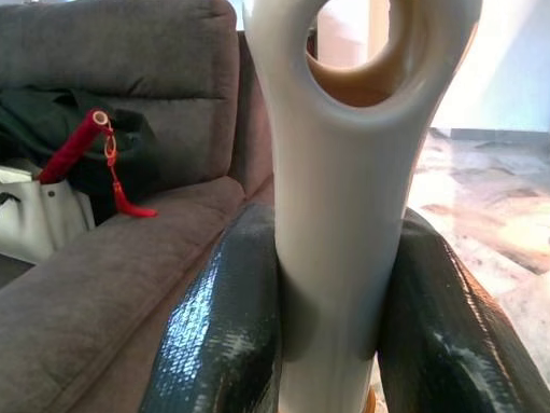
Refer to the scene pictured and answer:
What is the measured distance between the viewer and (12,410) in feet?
1.586

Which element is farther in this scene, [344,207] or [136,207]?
[136,207]

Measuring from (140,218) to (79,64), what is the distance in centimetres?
40.9

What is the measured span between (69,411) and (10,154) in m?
0.538

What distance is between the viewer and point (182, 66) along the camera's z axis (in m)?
0.902

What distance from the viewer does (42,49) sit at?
38.83 inches

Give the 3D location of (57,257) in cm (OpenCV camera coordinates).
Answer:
(-35.2, 8.1, 72.5)

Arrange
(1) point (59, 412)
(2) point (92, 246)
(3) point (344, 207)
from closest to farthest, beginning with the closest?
(3) point (344, 207) < (1) point (59, 412) < (2) point (92, 246)

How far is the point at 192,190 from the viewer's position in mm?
911

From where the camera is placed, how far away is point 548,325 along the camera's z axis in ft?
4.148

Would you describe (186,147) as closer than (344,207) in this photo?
No

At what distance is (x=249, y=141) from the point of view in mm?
1027

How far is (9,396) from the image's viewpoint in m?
0.491

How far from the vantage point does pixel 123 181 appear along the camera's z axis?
0.828 metres

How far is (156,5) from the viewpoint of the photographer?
2.866ft

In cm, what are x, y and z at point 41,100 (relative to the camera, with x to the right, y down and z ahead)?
(-45.8, -20.8, 86.6)

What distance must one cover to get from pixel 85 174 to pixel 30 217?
12.8 cm

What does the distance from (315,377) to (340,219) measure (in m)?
0.037

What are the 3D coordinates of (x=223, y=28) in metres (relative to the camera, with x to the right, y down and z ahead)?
(-0.107, -0.369, 0.898)

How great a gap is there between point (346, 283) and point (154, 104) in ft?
3.085

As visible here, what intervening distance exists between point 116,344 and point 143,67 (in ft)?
1.884

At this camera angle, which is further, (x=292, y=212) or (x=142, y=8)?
(x=142, y=8)

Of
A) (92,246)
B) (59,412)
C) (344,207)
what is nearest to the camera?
(344,207)
